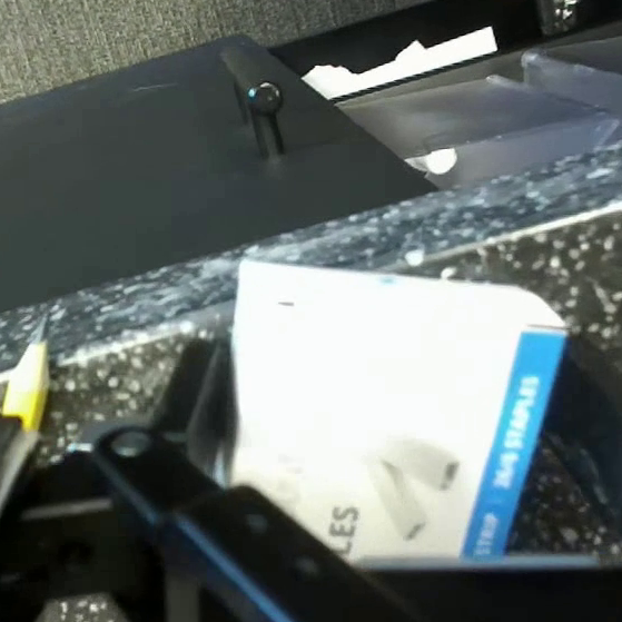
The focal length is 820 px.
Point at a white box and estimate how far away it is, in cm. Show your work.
Position in the image: (372, 390)
Edge pixels: (236, 403), (540, 431)
Size in the image = sqrt((540 - 236)^2 + (431 - 403)^2) = 305 px
Actual size: about 5.7 cm
Distance from the camera = focal length * actual size / size in the image = 820 * 5.7 / 305 = 15.3 cm
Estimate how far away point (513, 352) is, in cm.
14.7
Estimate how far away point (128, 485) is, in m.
0.112
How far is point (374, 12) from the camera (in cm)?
97.8
